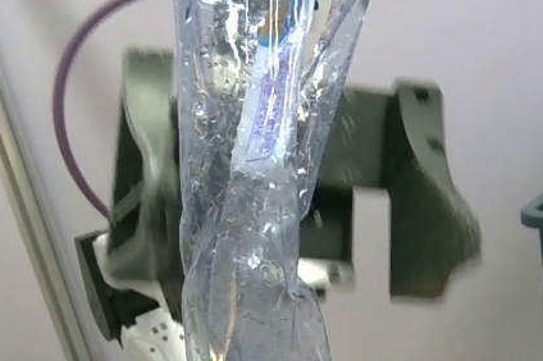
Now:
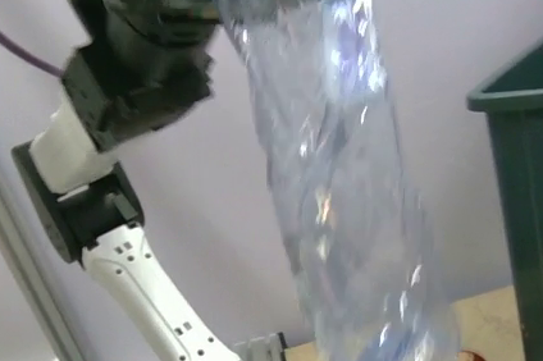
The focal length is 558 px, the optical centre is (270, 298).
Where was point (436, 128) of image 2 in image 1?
[485, 221]
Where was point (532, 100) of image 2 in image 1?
out of view
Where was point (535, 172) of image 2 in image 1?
out of view
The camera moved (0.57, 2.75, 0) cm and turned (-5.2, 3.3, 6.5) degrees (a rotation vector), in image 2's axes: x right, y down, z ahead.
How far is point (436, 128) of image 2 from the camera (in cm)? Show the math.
In image 1: (485, 221)
Lens distortion: small
Without the rotation = (485, 221) rotated by (5.2, -3.3, -6.5) degrees = (440, 149)
Disparity in y = 149 - 128 = 21 px
Pixels from centre = 149 - 298 = -149 px
Depth = (focal length * move down - pixels from centre * move ahead) / disparity = (558 * 2.75 - (-149) * 0) / 21 = (1534.5 - 0) / 21 = 1534.5 / 21 = 73.1 cm
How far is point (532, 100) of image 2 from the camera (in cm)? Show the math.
In image 1: out of view, so can't triangulate
Estimated depth ≈ 35.1 cm
